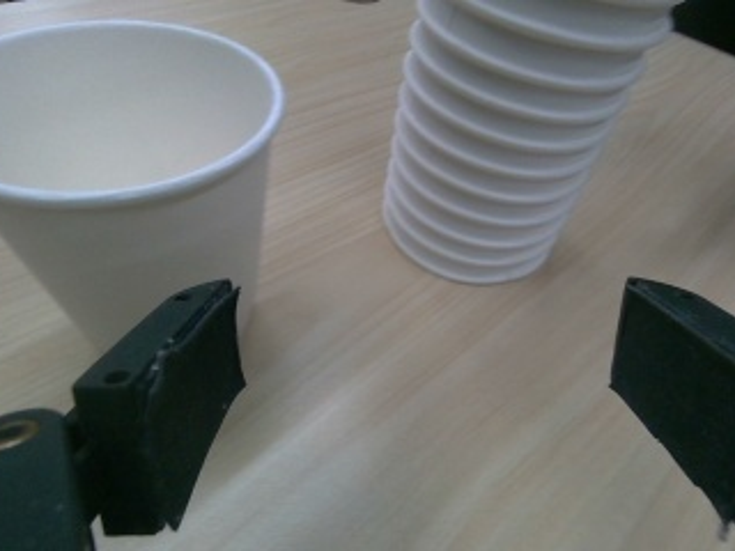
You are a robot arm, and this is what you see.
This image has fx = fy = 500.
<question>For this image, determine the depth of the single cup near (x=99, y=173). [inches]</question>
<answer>Relative to the camera, the single cup near (x=99, y=173) sits at a depth of 6.9 inches.</answer>
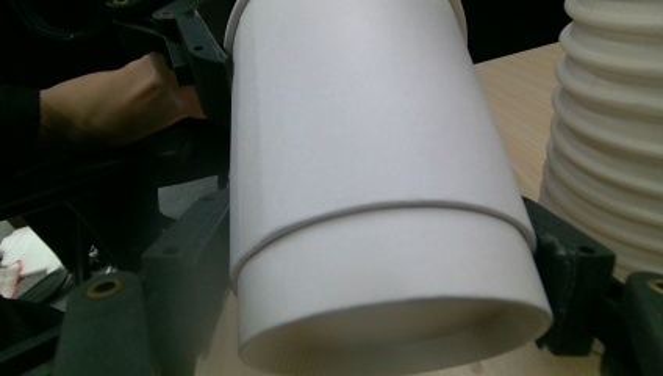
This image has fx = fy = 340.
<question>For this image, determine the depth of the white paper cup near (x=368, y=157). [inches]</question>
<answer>Relative to the camera, the white paper cup near (x=368, y=157) sits at a depth of 2.2 inches.</answer>
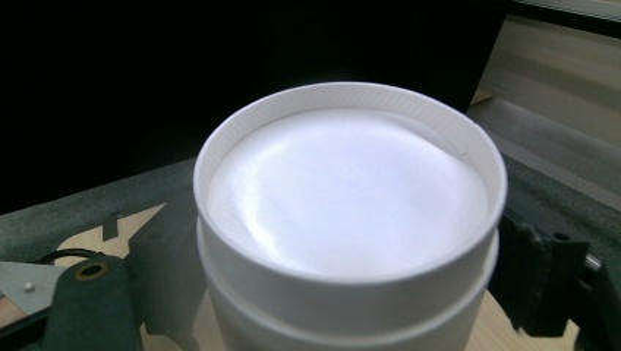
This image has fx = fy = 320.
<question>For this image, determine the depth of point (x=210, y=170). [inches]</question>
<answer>Relative to the camera, point (x=210, y=170) sits at a depth of 3.0 inches.</answer>
